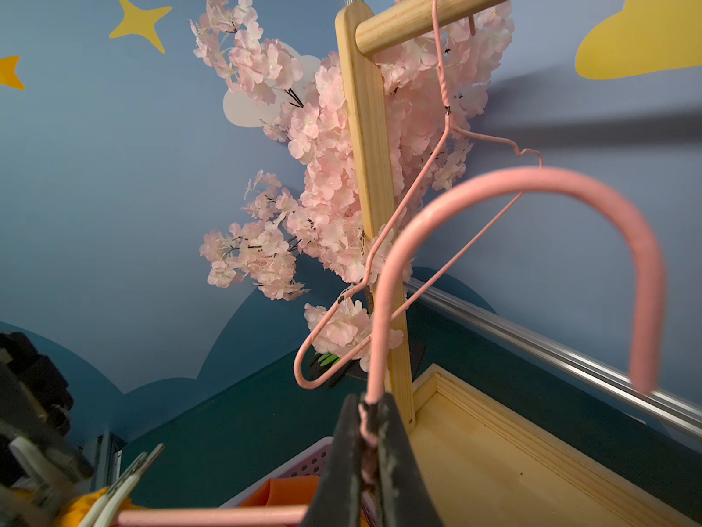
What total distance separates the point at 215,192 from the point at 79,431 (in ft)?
1.695

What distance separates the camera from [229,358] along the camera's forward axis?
2.446ft

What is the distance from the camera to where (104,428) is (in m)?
0.646

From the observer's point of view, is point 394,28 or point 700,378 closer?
point 394,28

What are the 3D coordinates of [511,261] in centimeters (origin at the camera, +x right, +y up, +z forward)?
(32.4, 0.5, 57.9)

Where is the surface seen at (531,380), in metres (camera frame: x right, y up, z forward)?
(0.361, -0.215, 0.581)

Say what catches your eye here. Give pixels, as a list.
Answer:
- pink hanger (535, 172)

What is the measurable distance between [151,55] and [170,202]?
0.239 metres

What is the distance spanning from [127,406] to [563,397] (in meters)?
0.872

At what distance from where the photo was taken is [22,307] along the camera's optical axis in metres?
0.531

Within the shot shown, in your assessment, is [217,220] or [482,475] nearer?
[482,475]

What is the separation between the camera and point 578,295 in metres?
0.491

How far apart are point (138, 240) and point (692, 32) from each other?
0.858 m

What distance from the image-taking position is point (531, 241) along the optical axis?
0.530 meters

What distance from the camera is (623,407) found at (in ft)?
1.596

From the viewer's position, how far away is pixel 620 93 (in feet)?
1.176

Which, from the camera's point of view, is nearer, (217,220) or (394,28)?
(394,28)

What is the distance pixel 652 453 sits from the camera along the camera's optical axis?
0.433 meters
